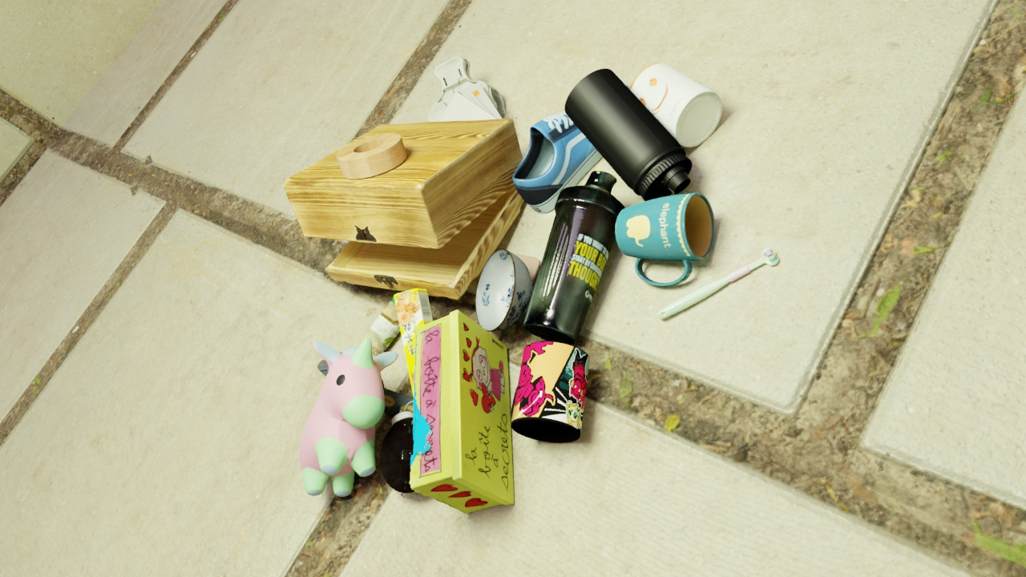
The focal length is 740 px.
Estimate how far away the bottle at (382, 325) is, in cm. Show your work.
Opposite edges: (390, 297), (374, 353)
Physical size parallel to the image plane ≈ 8.7 cm
Size in pixels = √((390 − 374)² + (353 − 297)²) = 58 px
Distance = focal length × physical size ÷ size in pixels = 740 × 8.7 ÷ 58 = 111.0 cm
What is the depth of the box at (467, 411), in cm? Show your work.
Opposite edges: (462, 312), (461, 512)
Physical size parallel to the image plane ≈ 24.6 cm
Size in pixels = √((462 − 461)² + (512 − 312)²) = 200 px
Distance = focal length × physical size ÷ size in pixels = 740 × 24.6 ÷ 200 = 91.0 cm
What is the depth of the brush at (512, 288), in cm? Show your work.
Opposite edges: (520, 255), (498, 337)
Physical size parallel to the image plane ≈ 12.0 cm
Size in pixels = √((520 − 498)² + (337 − 255)²) = 85 px
Distance = focal length × physical size ÷ size in pixels = 740 × 12.0 ÷ 85 = 104.5 cm
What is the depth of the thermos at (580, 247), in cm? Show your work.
Opposite edges: (599, 171), (552, 341)
Physical size parallel to the image plane ≈ 23.1 cm
Size in pixels = √((599 − 552)² + (341 − 171)²) = 176 px
Distance = focal length × physical size ÷ size in pixels = 740 × 23.1 ÷ 176 = 97.1 cm
